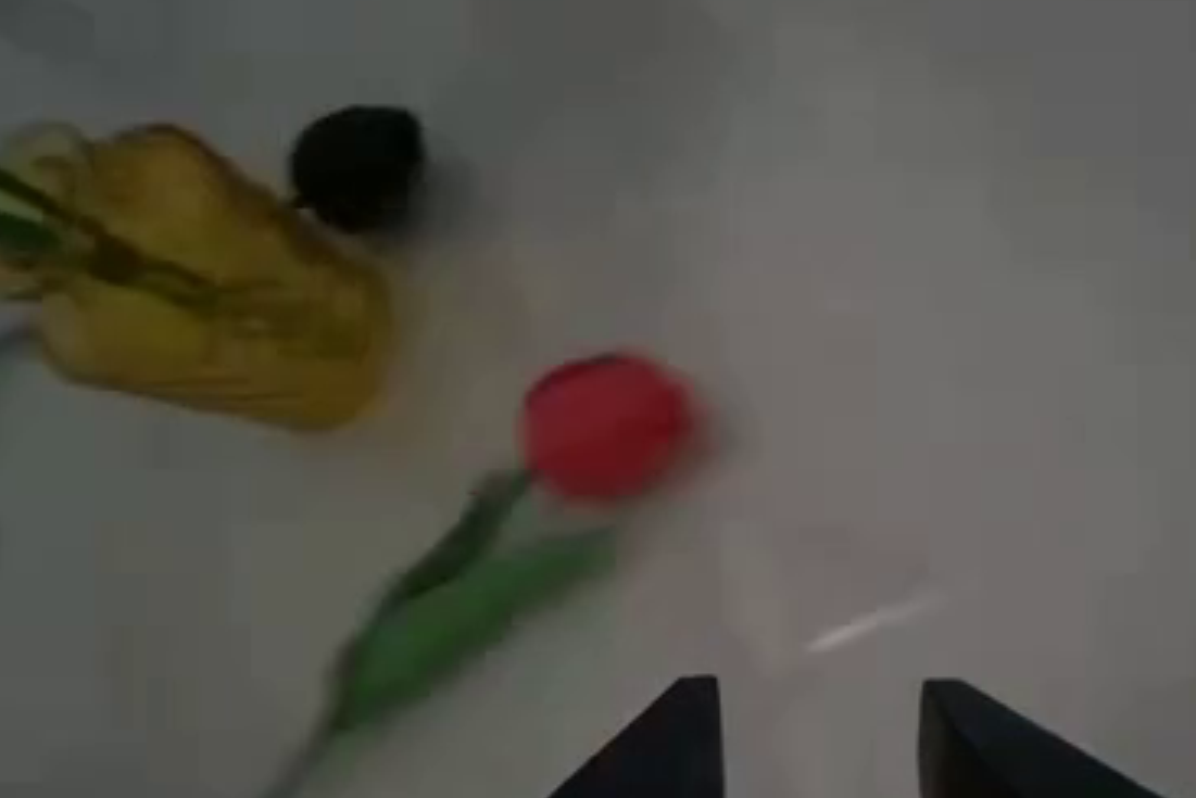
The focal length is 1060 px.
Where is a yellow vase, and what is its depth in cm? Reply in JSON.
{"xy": [259, 350], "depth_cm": 28.2}
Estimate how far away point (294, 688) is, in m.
0.324
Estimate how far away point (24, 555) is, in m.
0.379
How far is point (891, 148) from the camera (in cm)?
28.4
